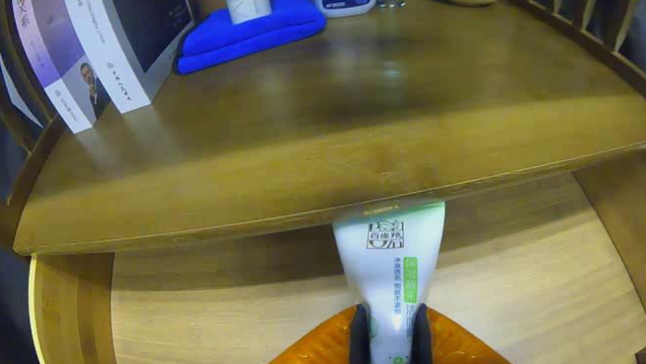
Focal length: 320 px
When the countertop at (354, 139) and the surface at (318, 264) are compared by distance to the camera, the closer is the countertop at (354, 139).
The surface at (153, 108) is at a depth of 23 cm.
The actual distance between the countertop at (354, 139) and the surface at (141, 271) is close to 25 cm.
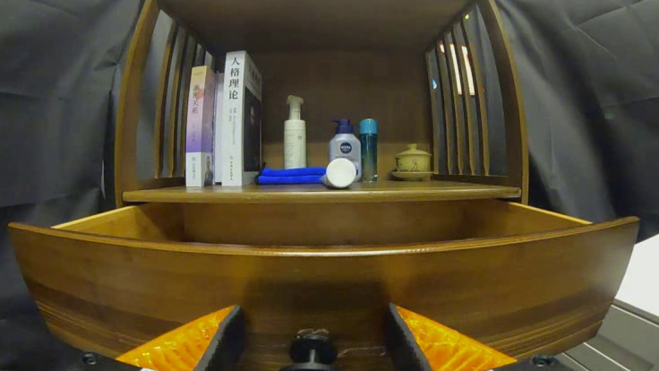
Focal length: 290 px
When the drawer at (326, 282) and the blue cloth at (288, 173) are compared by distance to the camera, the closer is the drawer.
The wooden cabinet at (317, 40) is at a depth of 60 cm.
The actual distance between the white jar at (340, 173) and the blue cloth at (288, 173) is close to 18 cm.
